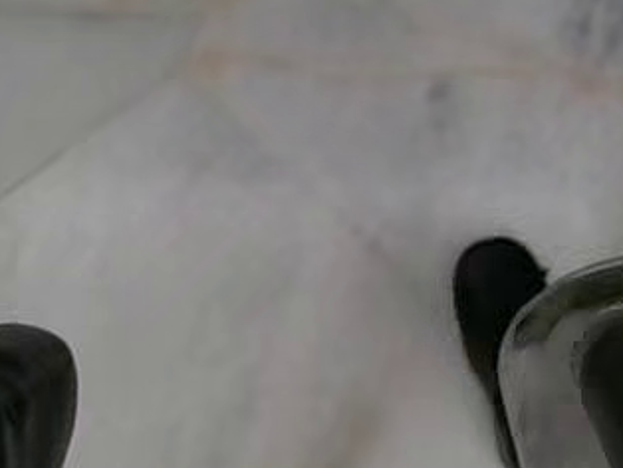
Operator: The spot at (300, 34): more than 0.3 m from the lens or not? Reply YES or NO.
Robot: YES
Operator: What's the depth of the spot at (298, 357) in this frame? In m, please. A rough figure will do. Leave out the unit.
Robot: 0.64
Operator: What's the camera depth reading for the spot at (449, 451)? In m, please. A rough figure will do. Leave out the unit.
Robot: 0.63
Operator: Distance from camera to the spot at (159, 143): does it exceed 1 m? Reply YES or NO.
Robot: NO
